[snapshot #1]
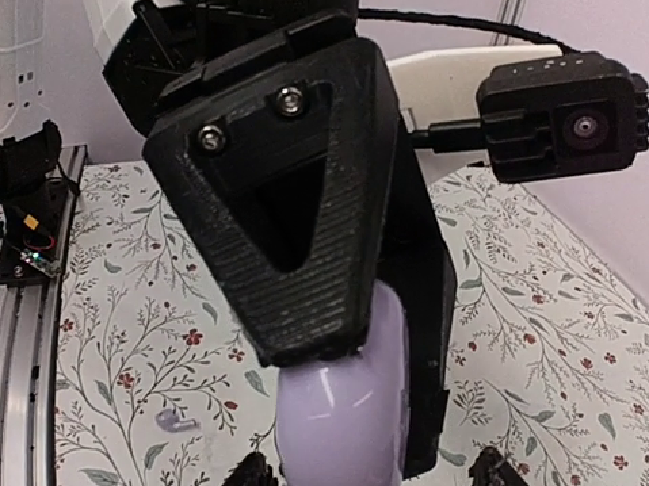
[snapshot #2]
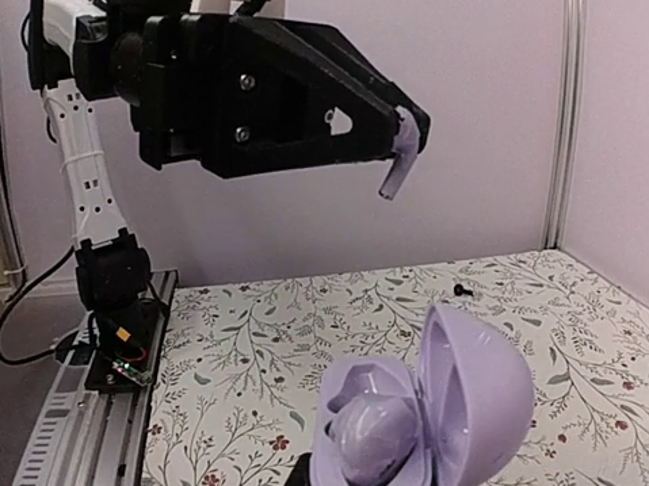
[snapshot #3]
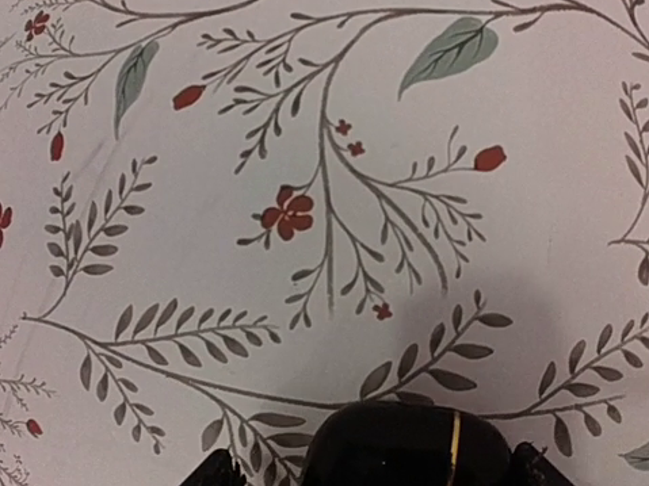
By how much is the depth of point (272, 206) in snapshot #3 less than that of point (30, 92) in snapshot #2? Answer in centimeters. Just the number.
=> 49.2
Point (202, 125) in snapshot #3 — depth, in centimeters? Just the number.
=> 12.2
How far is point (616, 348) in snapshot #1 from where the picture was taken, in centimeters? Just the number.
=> 46.2
